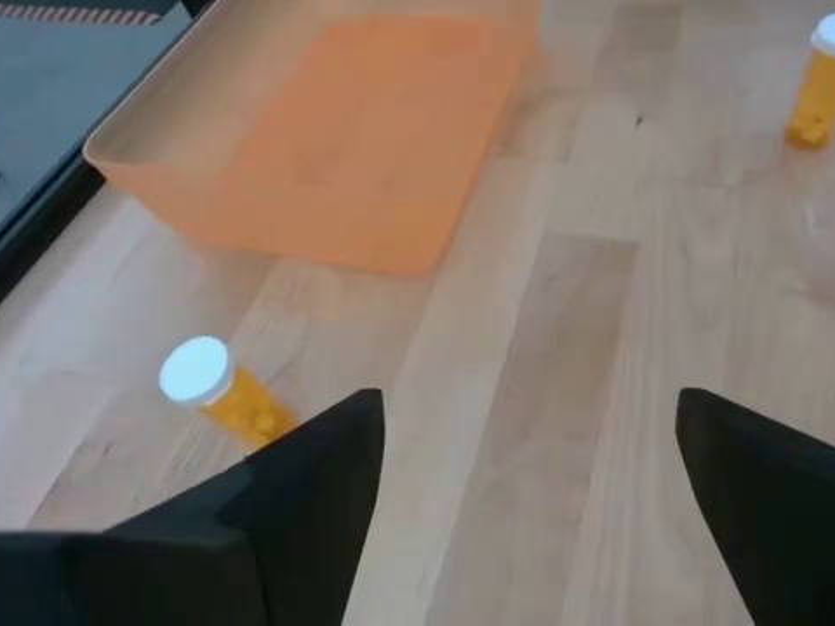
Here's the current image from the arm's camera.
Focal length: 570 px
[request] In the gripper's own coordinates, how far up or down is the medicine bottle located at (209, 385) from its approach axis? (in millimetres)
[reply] 35 down
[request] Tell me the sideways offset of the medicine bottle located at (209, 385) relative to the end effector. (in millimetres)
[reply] 107 left
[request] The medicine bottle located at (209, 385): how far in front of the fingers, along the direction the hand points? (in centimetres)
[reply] 8.2
